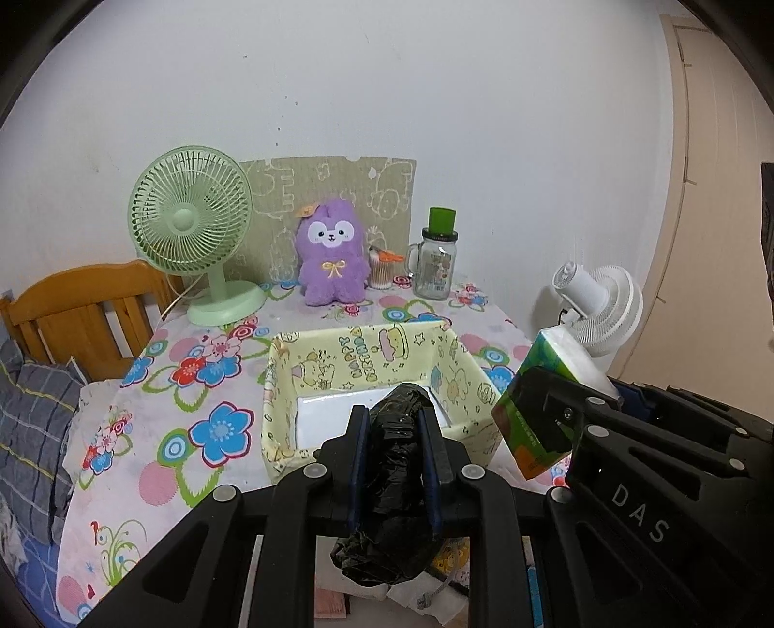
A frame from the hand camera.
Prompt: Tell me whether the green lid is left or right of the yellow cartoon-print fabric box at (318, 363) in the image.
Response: Right

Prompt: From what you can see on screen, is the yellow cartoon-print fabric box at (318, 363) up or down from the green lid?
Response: Down

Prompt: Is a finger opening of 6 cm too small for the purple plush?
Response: Yes

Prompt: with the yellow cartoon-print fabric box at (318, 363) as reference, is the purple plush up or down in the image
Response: Up

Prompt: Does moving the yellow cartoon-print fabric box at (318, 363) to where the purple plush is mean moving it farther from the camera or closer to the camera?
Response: Farther

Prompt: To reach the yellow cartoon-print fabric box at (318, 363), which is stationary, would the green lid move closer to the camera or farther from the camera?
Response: Closer

